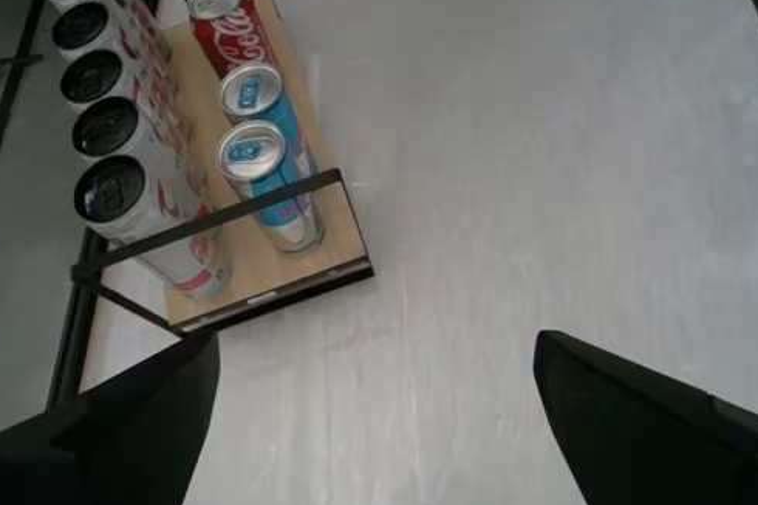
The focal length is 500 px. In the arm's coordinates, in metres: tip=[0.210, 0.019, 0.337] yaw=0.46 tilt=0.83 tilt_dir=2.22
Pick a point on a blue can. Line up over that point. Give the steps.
Blue can: at (254, 98)
Where the gripper would land: (425, 468)
Gap right in the picture ≈ -0.100 m
Gap up in the picture ≈ 0.251 m
Picture right, in the arm's axes = (cos(yaw), sin(yaw)) = (cos(0.46), sin(0.46)) = (0.896, 0.444)
Picture up, in the arm's axes = (-sin(yaw), cos(yaw)) = (-0.444, 0.896)
Move = gap right × picture right + gap up × picture up = -0.100 × (0.896, 0.444) + 0.251 × (-0.444, 0.896) = (-0.201, 0.180) m
New position = tip + move = (0.210, 0.019) + (-0.201, 0.180) = (0.009, 0.199) m
Distance to move = √((-0.201)² + 0.180²) = 0.270 m
Lined up before moving (within 0.02 m)? 0.270 ≥ 0.02, so no
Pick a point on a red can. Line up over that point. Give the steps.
Red can: at (231, 33)
Where the gripper would land: (425, 468)
Gap right in the picture ≈ -0.138 m
Gap up in the picture ≈ 0.364 m
Picture right, in the arm's axes = (cos(yaw), sin(yaw)) = (cos(0.46), sin(0.46)) = (0.896, 0.444)
Picture up, in the arm's axes = (-sin(yaw), cos(yaw)) = (-0.444, 0.896)
Move = gap right × picture right + gap up × picture up = -0.138 × (0.896, 0.444) + 0.364 × (-0.444, 0.896) = (-0.285, 0.265) m
New position = tip + move = (0.210, 0.019) + (-0.285, 0.265) = (-0.075, 0.284) m
Distance to move = √((-0.285)² + 0.265²) = 0.389 m
Lined up before moving (within 0.02 m)? 0.389 ≥ 0.02, so no
